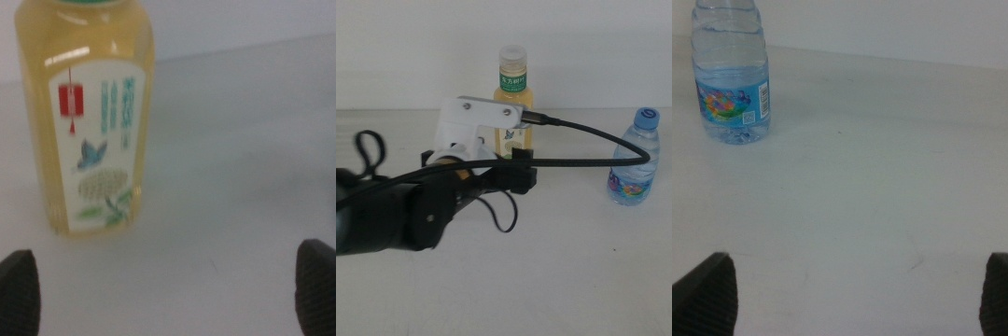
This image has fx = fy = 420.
**gripper axis vs the yellow tea bottle seen at [87, 111]: inside 0.86 inches?**
no

**Along the direction of approach, how far does the yellow tea bottle seen at [87, 111] lie ahead of the tips?**
about 3.7 inches

